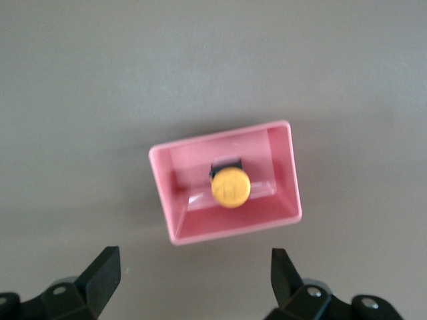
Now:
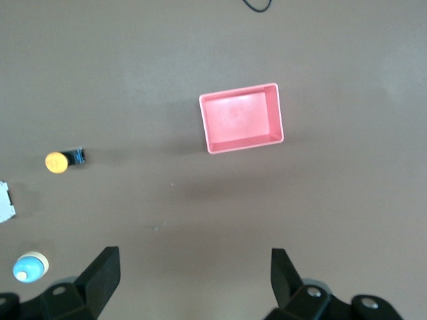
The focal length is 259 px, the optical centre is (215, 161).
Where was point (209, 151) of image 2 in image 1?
[173, 242]
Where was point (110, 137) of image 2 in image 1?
[22, 206]
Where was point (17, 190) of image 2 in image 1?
out of view
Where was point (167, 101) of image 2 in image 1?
[109, 148]
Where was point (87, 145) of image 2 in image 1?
out of view
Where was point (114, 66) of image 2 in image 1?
[17, 94]
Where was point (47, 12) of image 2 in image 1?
out of view
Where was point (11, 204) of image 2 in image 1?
out of view
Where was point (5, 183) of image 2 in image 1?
out of view
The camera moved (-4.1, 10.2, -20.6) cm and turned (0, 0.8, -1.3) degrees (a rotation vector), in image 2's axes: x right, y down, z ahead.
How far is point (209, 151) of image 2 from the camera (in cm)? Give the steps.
In image 1: (173, 242)
Lens distortion: small
Without the rotation = (173, 242) rotated by (0, -0.8, 1.3) degrees = (167, 241)
Shift in y = 241 - 151 = 90 px
Pixels from centre = 241 - 161 = 80 px
Depth = (focal length · move down - pixels from centre · move ahead) / shift = (259 · 10.2 - 80 · (-20.6)) / 90 = (2641.8 - (-1648)) / 90 = 4289.8 / 90 = 47.7 cm
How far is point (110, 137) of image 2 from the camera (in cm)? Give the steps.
In image 1: (22, 206)
Lens distortion: small
Without the rotation = (22, 206) rotated by (0, -0.8, 1.3) degrees = (15, 202)
Shift in x = 15 - 110 = -95 px
Pixels from centre = 15 - 215 = -200 px
Depth = (focal length · move right - pixels from centre · move ahead) / shift = (259 · (-4.1) - (-200) · (-20.6)) / (-95) = (-1061.9 - 4120) / (-95) = -5181.9 / (-95) = 54.5 cm
